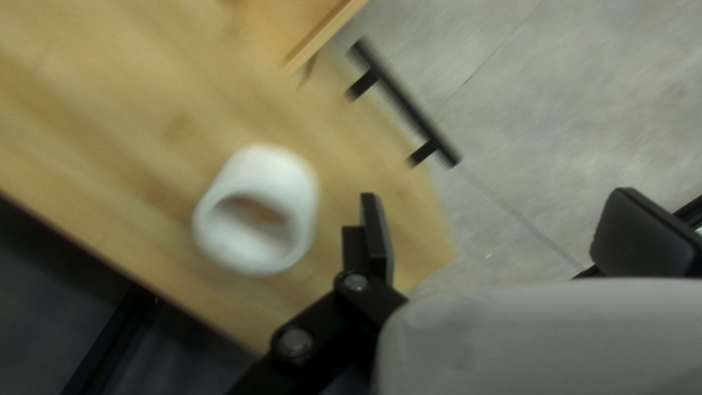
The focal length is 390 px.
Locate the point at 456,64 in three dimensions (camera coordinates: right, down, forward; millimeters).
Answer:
(101, -127, 370)

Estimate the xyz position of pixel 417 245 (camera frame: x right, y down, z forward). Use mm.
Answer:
(48, 32, 274)

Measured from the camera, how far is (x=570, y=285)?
82 millimetres

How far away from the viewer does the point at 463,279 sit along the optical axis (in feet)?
1.698

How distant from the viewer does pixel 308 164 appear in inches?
9.67

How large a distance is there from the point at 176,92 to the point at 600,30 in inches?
14.15

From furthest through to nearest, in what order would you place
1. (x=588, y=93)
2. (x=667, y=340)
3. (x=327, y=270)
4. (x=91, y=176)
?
1. (x=588, y=93)
2. (x=327, y=270)
3. (x=91, y=176)
4. (x=667, y=340)

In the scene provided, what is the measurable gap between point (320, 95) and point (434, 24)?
0.601ft

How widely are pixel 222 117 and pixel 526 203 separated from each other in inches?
14.14

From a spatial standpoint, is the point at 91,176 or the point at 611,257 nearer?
the point at 611,257

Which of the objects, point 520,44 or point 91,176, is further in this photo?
point 520,44

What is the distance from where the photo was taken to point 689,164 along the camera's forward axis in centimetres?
41.9

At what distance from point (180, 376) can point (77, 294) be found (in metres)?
0.156

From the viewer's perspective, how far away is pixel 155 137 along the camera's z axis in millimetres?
236

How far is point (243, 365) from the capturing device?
55.4 cm

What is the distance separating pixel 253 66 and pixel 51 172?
15.1cm

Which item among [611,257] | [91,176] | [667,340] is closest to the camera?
[667,340]

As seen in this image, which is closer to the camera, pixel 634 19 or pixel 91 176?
pixel 91 176

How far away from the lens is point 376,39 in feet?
1.179

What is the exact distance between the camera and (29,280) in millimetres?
434

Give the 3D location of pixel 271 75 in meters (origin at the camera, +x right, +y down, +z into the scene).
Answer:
(-0.042, -0.069, 0.217)

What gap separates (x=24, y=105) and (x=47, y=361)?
0.309 m

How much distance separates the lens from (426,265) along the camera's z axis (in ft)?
0.926
